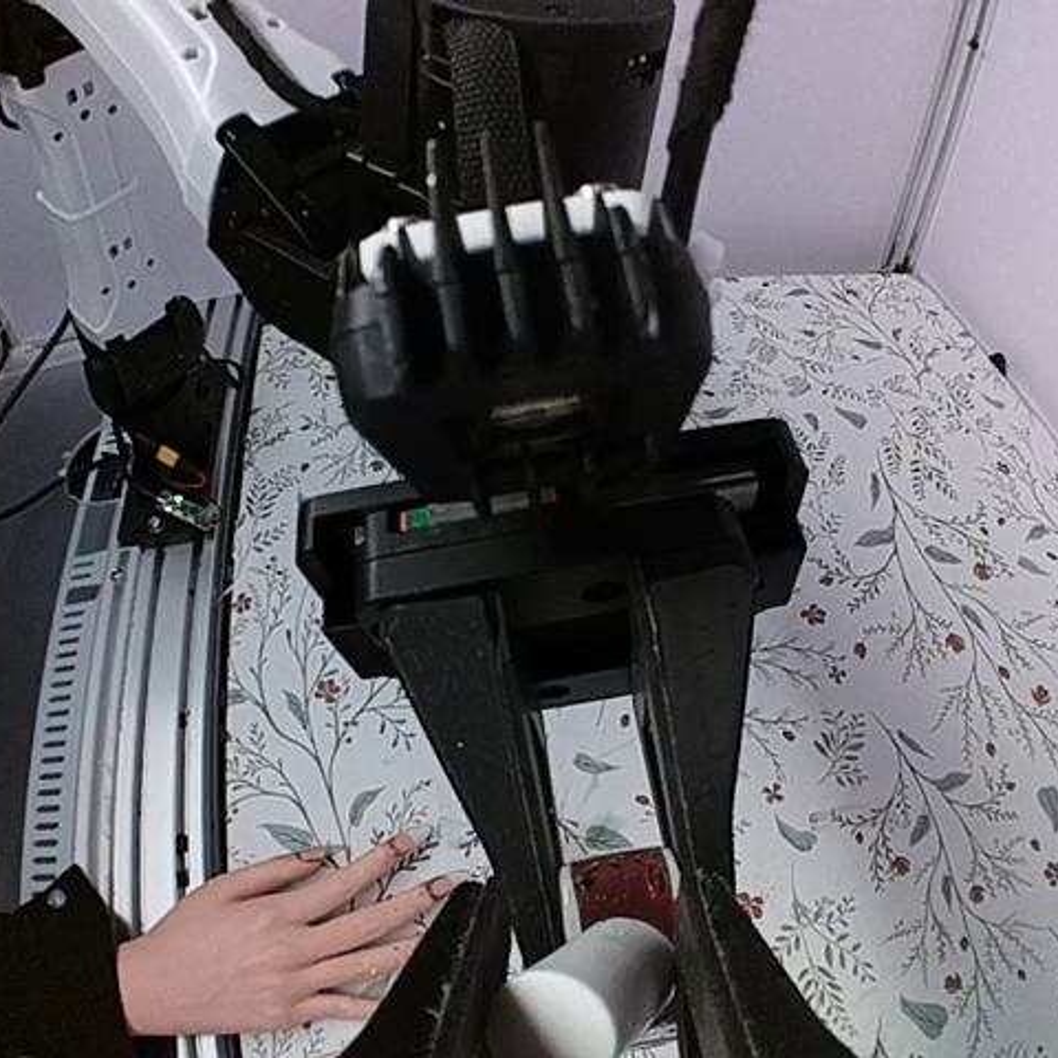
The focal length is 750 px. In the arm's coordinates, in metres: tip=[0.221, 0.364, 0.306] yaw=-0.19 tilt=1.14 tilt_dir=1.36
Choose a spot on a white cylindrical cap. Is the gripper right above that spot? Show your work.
White cylindrical cap: at (585, 1003)
Where the gripper would land: (580, 927)
Error right in the picture ~ -0.001 m
Error up in the picture ~ -0.015 m
Picture right, in the arm's axes = (cos(yaw), sin(yaw)) = (cos(-0.19), sin(-0.19)) = (0.982, -0.189)
Picture up, in the arm's axes = (-sin(yaw), cos(yaw)) = (0.189, 0.982)
Move = error right * picture right + error up * picture up = -0.001 * (0.982, -0.189) + (-0.015) * (0.189, 0.982) = (-0.004, -0.015) m
Target = tip + move = (0.221, 0.364) + (-0.004, -0.015) = (0.217, 0.349) m
Distance to move = sqrt((-0.004)**2 + (-0.015)**2) = 0.016 m
Lined up (within 0.02 m)? 0.016 < 0.02, so yes
